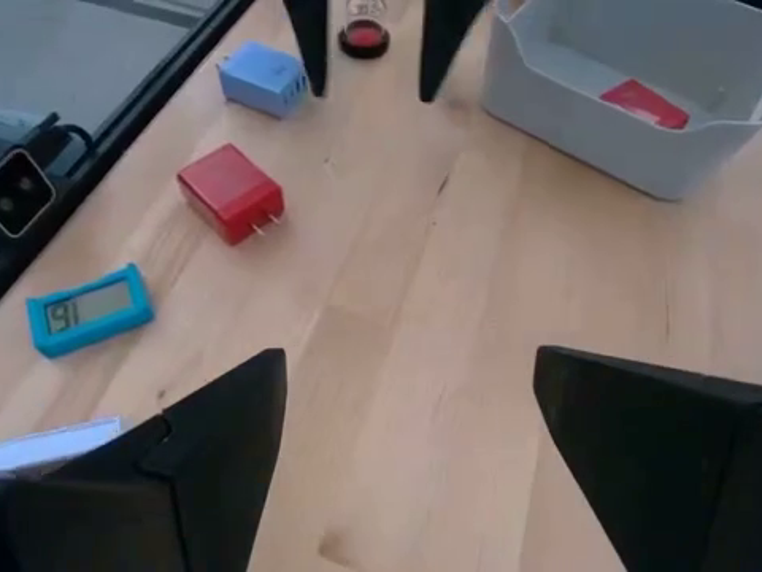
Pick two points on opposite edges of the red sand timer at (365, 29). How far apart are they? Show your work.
Real size ≈ 3.8 cm
Endpoints: (342, 29), (384, 29)
Size in the image = 384 - 342 = 42 px
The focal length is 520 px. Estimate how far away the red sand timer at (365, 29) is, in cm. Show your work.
Distance = focal length × real size / size in the image = 520 × 3.8 / 42 = 47.0 cm
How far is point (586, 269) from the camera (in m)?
0.34
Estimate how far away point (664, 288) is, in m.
0.34
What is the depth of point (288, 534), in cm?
25.3
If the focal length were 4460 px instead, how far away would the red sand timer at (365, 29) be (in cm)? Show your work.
Distance = focal length × real size / size in the image = 4460 × 3.8 / 42 = 403.5 cm
